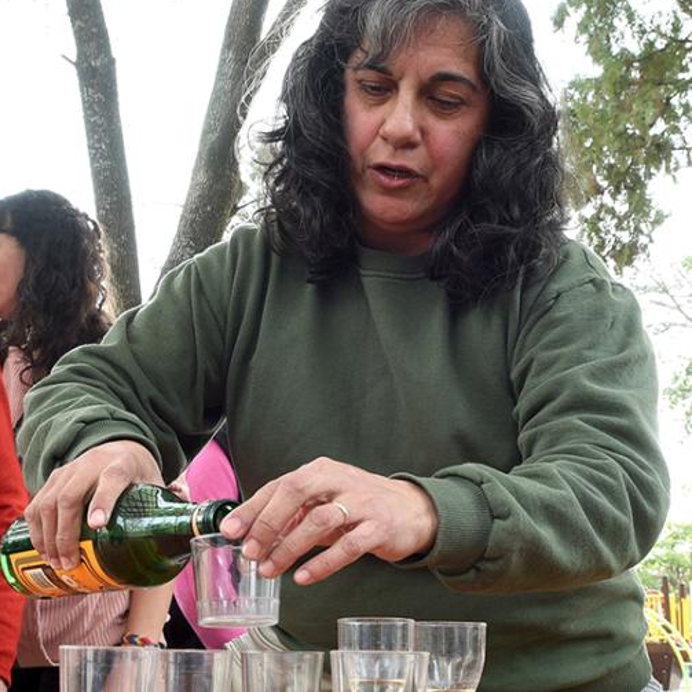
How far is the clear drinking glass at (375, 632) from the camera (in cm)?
109.0
